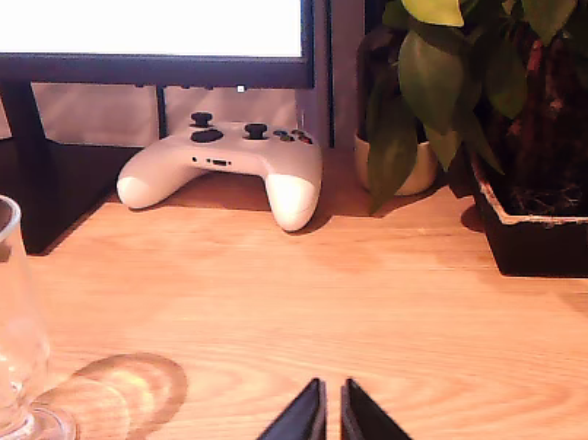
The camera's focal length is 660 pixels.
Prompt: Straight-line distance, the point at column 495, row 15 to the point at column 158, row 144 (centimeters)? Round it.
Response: 27 centimeters

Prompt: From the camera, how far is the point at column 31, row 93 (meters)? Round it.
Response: 0.57 meters

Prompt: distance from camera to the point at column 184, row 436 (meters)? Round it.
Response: 0.30 meters

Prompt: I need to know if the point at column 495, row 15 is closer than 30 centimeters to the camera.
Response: Nope

